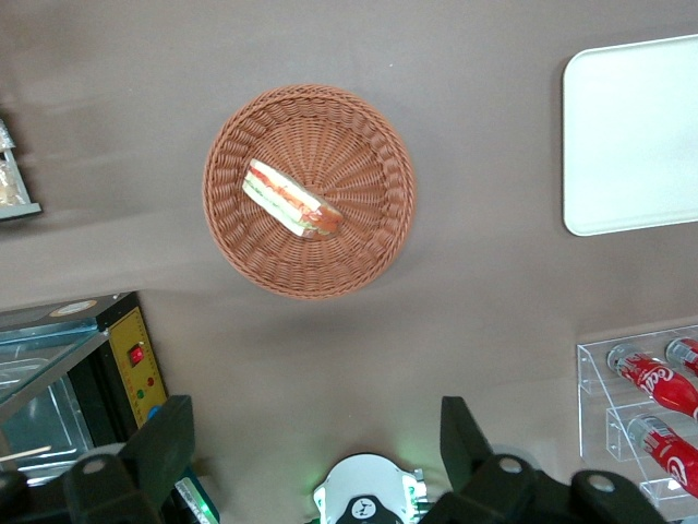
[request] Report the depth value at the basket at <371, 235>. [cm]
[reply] 63.3 cm
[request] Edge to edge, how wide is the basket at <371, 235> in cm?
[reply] 29.2 cm
